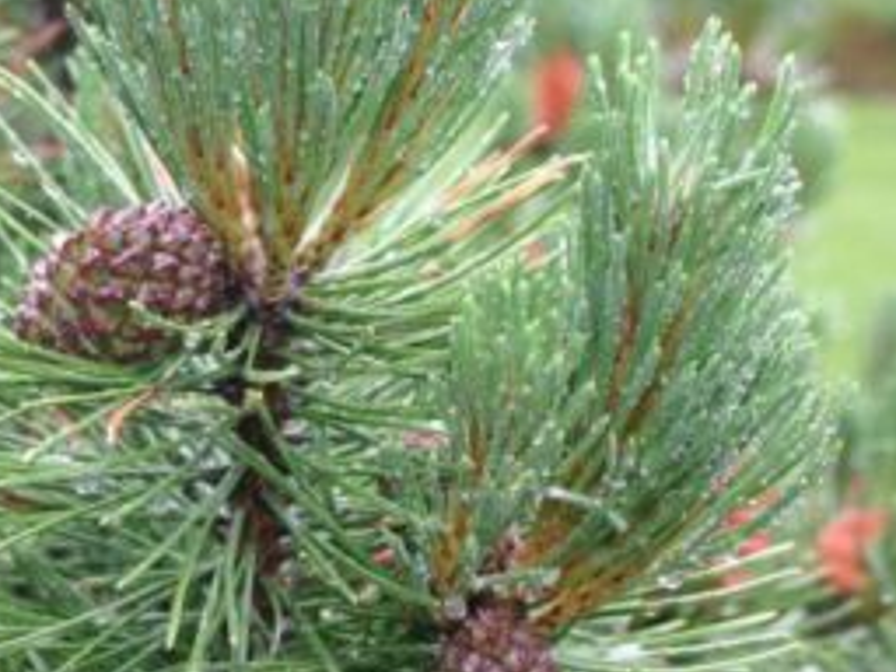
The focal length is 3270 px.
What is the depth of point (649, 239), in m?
0.528
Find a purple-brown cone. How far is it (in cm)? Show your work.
Position in the image: (124, 285)
Opposite edges: (15, 323), (222, 250)
Size in pixels = √((222 − 15)² + (323 − 250)²) = 219 px
Actual size ≈ 3.7 cm
Depth = focal length × actual size ÷ size in pixels = 3270 × 3.7 ÷ 219 = 55.2 cm
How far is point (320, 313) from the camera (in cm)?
56.2
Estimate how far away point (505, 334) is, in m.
0.520
